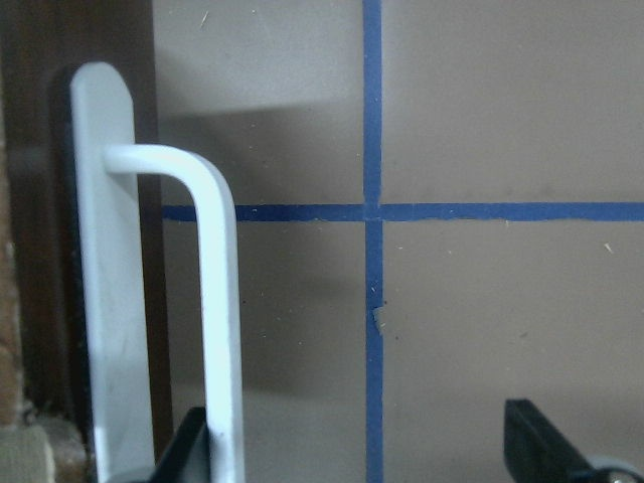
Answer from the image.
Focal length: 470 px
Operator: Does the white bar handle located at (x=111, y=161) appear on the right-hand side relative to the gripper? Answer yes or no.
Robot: No
